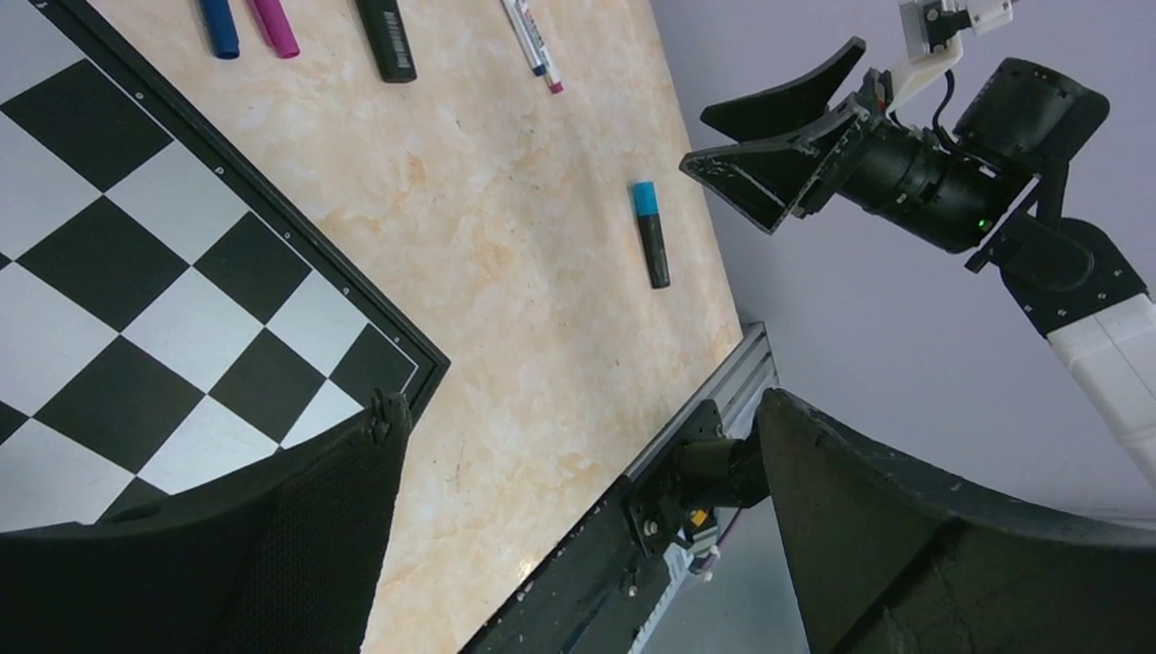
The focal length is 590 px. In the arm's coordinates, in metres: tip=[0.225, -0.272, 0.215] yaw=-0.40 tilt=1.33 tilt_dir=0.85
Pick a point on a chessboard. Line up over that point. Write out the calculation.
Chessboard: at (202, 339)
Spot straight below the gripper: (240, 450)
Offset right in the picture ≈ -0.037 m
Offset up in the picture ≈ 0.038 m
Picture right, in the arm's axes = (cos(yaw), sin(yaw)) = (cos(-0.40), sin(-0.40)) = (0.921, -0.389)
Picture up, in the arm's axes = (-sin(yaw), cos(yaw)) = (0.389, 0.921)
Move = offset right × picture right + offset up × picture up = -0.037 × (0.921, -0.389) + 0.038 × (0.389, 0.921) = (-0.019, 0.049) m
Goal = tip + move = (0.225, -0.272) + (-0.019, 0.049) = (0.206, -0.223) m
Length of the move = √((-0.019)² + 0.049²) = 0.053 m
Already lined up (within 0.02 m)? 0.053 ≥ 0.02, so no
